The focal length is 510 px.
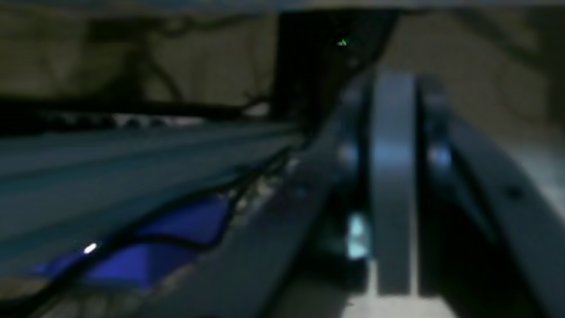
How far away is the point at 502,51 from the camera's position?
72.9 centimetres

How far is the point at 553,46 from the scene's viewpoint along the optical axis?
709mm

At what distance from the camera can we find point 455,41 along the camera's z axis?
2.449ft

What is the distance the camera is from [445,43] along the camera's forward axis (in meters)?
0.75

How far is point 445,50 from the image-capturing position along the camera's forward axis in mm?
752

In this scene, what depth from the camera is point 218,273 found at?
0.228ft

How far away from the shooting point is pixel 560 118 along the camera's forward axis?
0.72 m
